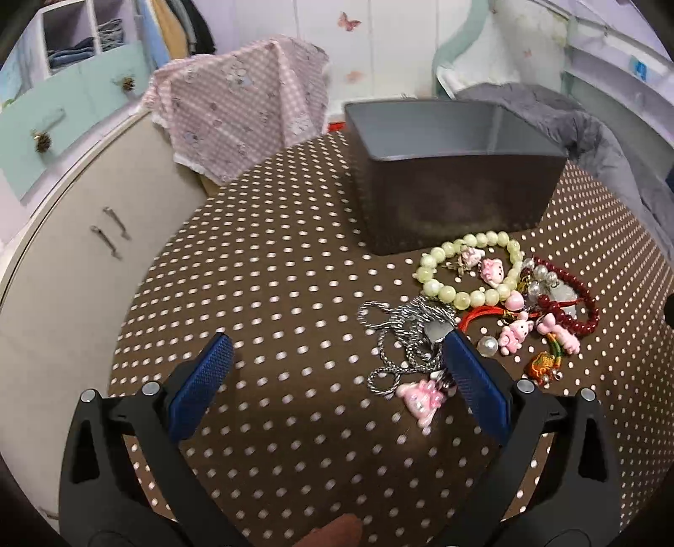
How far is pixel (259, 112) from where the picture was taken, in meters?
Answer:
I'd say 0.706 meters.
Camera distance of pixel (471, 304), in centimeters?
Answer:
The camera is 12.4 centimeters from pixel (471, 304).
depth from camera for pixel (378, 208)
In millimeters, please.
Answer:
Somewhere near 131 millimeters.
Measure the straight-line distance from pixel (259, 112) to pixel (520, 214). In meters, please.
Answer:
Best guess: 0.805 meters.
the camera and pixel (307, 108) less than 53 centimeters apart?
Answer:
no
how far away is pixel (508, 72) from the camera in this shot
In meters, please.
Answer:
Close to 1.074 meters.
